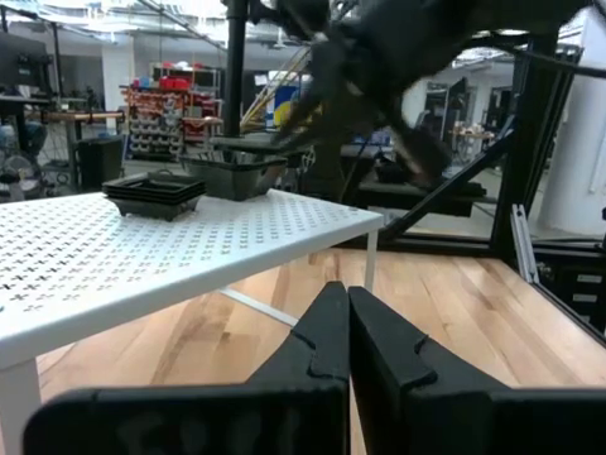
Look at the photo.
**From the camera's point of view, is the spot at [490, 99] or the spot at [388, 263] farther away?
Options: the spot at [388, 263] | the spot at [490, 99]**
the spot at [490, 99]

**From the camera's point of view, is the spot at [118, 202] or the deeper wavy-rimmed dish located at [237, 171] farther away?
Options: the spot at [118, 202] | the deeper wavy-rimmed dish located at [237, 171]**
the deeper wavy-rimmed dish located at [237, 171]

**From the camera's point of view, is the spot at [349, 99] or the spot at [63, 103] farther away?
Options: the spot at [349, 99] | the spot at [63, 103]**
the spot at [63, 103]

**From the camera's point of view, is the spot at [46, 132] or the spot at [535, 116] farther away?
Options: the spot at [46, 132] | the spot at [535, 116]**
the spot at [46, 132]

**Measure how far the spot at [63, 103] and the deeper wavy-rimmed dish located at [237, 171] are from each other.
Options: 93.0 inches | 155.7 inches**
155.7 inches

